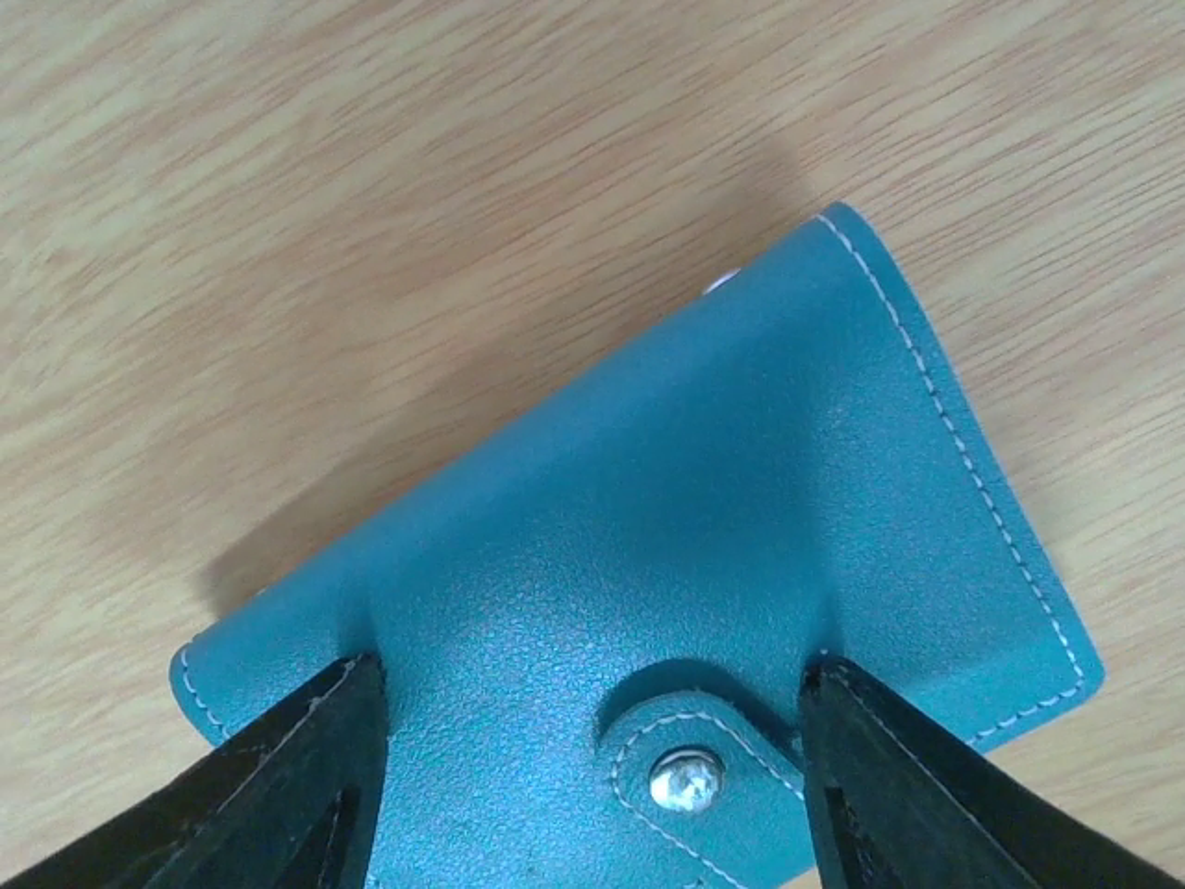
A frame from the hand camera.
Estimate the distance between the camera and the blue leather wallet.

Maybe 9.1 centimetres.

